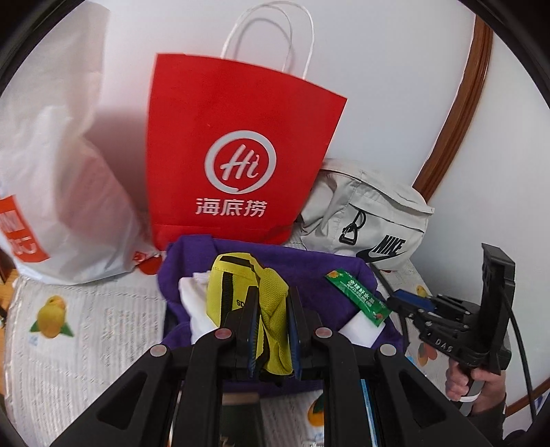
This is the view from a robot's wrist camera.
The camera sees point (432, 247) at a depth of 55.5 centimetres.
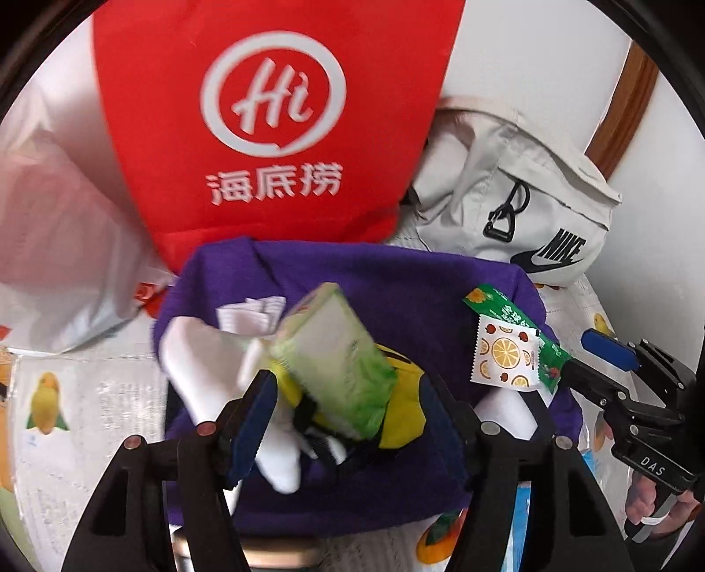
The camera sees point (152, 405) at a depth of 16.0 centimetres.
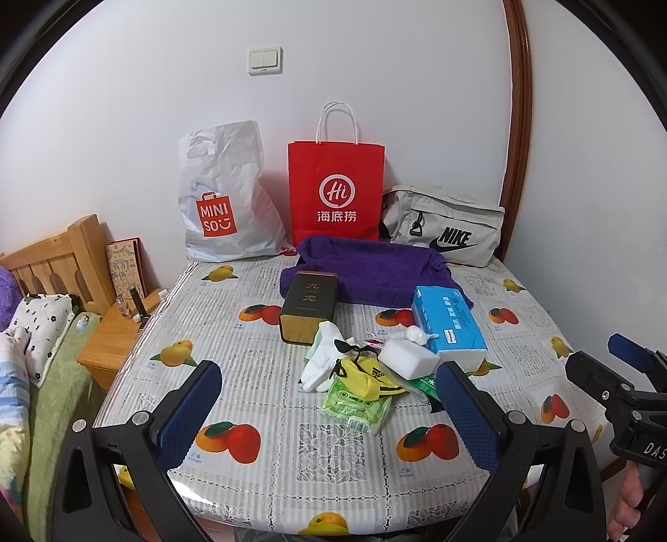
The camera sees point (394, 504) at a depth of 19.7 centimetres.
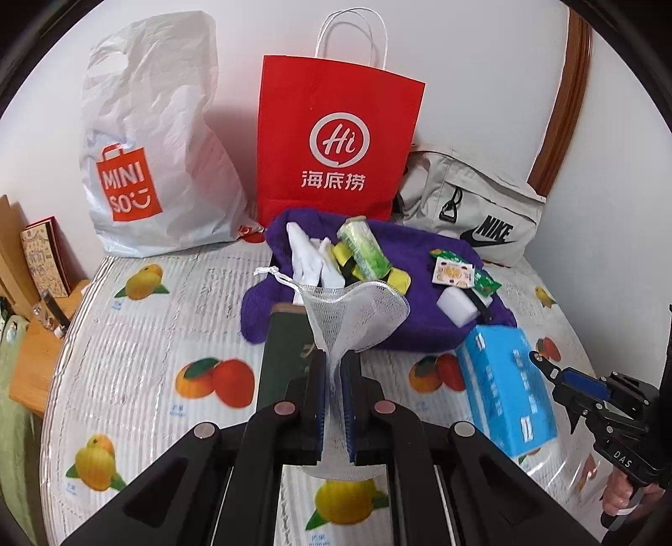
The camera sees point (217, 325) at a depth of 26.8 centimetres.
